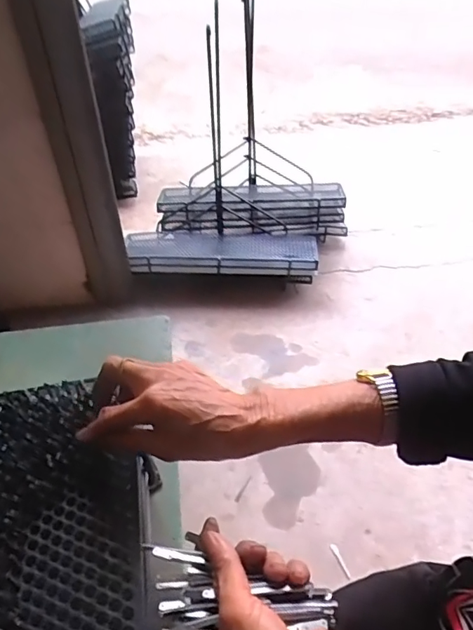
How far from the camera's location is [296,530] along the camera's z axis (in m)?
1.054

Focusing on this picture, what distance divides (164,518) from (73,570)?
0.367 ft

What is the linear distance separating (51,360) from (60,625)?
33.6cm

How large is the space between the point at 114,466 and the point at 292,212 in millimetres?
1363

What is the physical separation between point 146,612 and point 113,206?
4.020ft

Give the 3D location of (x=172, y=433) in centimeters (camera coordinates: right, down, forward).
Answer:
(-4.9, 9.0, 37.2)

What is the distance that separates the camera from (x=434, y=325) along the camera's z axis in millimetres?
1610

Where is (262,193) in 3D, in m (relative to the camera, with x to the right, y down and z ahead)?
(0.095, -0.452, 1.815)

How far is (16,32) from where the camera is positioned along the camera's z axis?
1.035m

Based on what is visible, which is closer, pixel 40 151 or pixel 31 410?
pixel 31 410

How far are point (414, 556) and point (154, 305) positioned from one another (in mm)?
1049

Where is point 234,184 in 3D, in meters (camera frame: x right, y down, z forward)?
(-0.006, -0.481, 1.807)

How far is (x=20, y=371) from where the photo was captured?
58.6cm

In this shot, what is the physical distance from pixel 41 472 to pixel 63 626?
11.3cm

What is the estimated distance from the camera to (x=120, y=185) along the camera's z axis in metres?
2.038

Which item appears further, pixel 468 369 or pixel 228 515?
pixel 228 515

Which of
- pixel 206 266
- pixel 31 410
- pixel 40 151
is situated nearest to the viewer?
pixel 31 410

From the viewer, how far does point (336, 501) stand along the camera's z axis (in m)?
1.077

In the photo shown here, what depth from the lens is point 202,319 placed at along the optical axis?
1.510 meters

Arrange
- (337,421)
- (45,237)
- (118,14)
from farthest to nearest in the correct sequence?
1. (118,14)
2. (45,237)
3. (337,421)

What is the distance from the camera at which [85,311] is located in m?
1.554

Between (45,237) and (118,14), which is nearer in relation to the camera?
(45,237)

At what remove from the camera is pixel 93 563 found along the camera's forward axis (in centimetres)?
36.1
